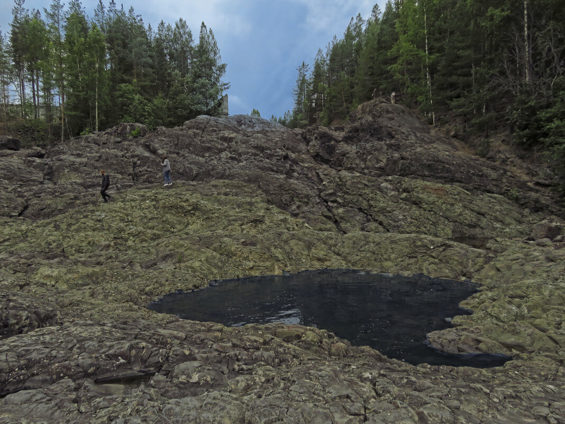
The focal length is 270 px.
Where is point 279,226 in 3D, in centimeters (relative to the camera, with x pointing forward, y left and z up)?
(2623, 28, -144)

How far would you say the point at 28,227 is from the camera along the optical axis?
20.8 meters

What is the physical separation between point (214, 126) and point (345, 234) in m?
27.3

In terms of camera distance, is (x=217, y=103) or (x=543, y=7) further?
(x=217, y=103)

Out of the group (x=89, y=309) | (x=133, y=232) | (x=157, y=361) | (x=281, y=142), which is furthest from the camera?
(x=281, y=142)

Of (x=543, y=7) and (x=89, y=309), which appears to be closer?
(x=89, y=309)

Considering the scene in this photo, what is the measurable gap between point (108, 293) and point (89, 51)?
147ft

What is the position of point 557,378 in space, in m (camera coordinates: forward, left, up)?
(7.07, -7.23, -4.36)

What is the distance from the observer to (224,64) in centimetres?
6456

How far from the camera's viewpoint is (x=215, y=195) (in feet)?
95.4

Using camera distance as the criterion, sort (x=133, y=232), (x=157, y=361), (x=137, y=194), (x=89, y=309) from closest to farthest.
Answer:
(x=157, y=361) → (x=89, y=309) → (x=133, y=232) → (x=137, y=194)

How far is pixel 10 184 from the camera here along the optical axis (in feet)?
84.5

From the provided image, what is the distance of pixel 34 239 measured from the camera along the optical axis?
63.7ft

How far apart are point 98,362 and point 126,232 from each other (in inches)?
700

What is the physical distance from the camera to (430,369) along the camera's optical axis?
7781mm

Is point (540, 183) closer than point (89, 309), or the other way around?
point (89, 309)

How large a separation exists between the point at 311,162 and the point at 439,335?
106ft

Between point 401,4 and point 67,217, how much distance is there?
249 feet

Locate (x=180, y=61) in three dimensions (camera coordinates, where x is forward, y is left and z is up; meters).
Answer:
(64.25, 24.31, 35.87)

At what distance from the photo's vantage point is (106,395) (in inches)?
215

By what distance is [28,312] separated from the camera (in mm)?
8656

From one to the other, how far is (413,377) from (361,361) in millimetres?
1551

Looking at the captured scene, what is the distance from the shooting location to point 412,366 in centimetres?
788
